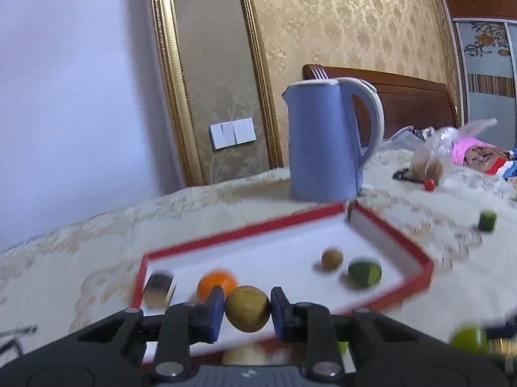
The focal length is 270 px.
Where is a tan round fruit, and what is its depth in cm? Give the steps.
Pixel: (247, 305)
Opposite edges: (247, 285), (247, 332)
Size in pixels = 332 - 285 = 47 px
True size: about 2.4 cm
Distance from the camera = focal length * true size / size in pixels = 270 * 2.4 / 47 = 13.8 cm
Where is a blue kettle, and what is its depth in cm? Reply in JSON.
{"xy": [327, 161], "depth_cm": 46.1}
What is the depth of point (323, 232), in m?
0.39
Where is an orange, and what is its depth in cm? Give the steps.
Pixel: (219, 278)
Opposite edges: (197, 289), (235, 279)
Size in pixels = sqrt((235 - 197)^2 + (289 - 279)^2) = 39 px
True size: about 4.2 cm
Distance from the camera = focal length * true size / size in pixels = 270 * 4.2 / 39 = 29.1 cm
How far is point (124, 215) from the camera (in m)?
0.60
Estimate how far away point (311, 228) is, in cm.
39.0
